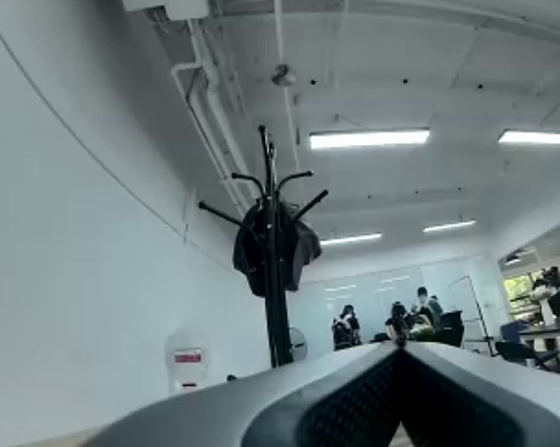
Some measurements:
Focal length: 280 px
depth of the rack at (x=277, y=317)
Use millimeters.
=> Looking through the camera, the rack at (x=277, y=317) is about 717 mm away.
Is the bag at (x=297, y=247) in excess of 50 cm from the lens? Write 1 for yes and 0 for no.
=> 1
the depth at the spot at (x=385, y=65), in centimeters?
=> From the viewpoint of this photo, the spot at (x=385, y=65) is 247.3 cm away.
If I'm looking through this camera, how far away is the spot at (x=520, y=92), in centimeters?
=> In this image, the depth of the spot at (x=520, y=92) is roughly 238.2 cm.
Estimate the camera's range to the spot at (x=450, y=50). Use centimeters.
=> The estimated depth of the spot at (x=450, y=50) from the camera is 213.6 cm.
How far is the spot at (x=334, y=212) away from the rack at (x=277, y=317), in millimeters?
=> The direct distance between the spot at (x=334, y=212) and the rack at (x=277, y=317) works out to 5177 mm.
